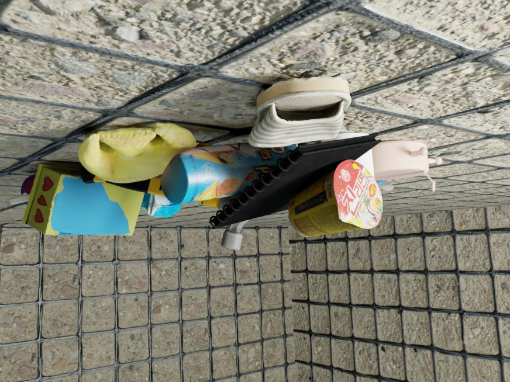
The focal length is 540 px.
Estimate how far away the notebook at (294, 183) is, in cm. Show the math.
Edges: (210, 222), (380, 141)
True size ≈ 27.3 cm
Size in the image = √((380 − 210)² + (222 − 141)²) = 188 px
Distance = focal length × true size / size in the image = 540 × 27.3 / 188 = 78.4 cm
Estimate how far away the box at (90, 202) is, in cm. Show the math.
Edges: (27, 199), (142, 199)
True size ≈ 22.7 cm
Size in the image = 142 − 27 = 115 px
Distance = focal length × true size / size in the image = 540 × 22.7 / 115 = 106.6 cm
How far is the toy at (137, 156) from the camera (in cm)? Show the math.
Edges: (79, 160), (197, 143)
True size ≈ 17.3 cm
Size in the image = √((197 − 79)² + (160 − 143)²) = 119 px
Distance = focal length × true size / size in the image = 540 × 17.3 / 119 = 78.5 cm
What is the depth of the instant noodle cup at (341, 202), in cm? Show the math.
Edges: (288, 205), (382, 205)
True size ≈ 13.7 cm
Size in the image = 382 − 288 = 94 px
Distance = focal length × true size / size in the image = 540 × 13.7 / 94 = 78.7 cm
